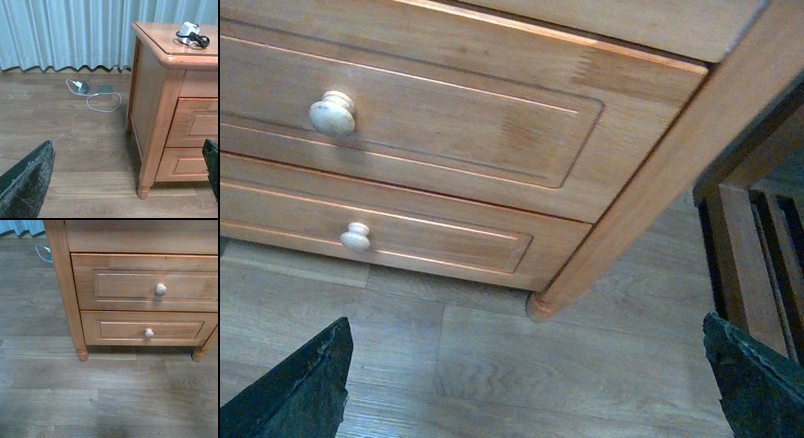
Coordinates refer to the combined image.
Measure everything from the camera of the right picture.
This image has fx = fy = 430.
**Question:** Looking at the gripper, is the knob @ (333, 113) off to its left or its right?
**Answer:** For the knob @ (333, 113), it's left.

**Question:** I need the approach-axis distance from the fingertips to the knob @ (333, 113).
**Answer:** Around 16.0 cm to go.

